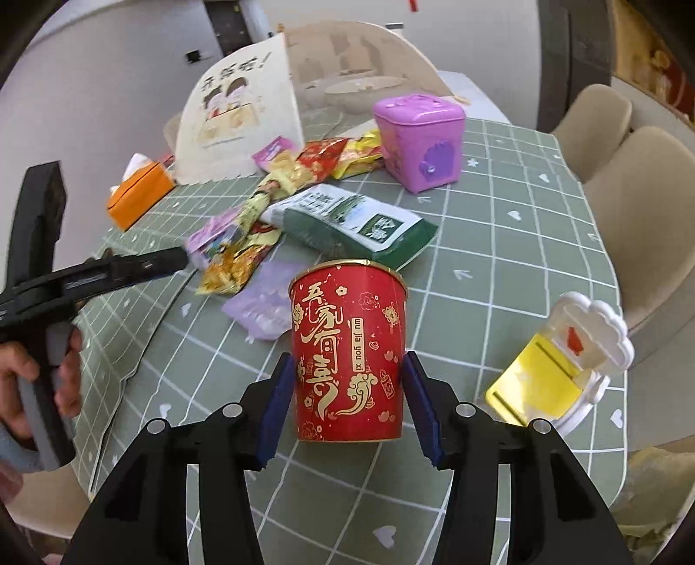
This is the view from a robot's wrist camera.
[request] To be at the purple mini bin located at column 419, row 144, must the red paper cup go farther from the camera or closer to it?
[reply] farther
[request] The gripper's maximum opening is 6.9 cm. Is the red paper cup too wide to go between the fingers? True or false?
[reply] false
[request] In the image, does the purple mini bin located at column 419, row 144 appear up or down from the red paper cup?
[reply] up
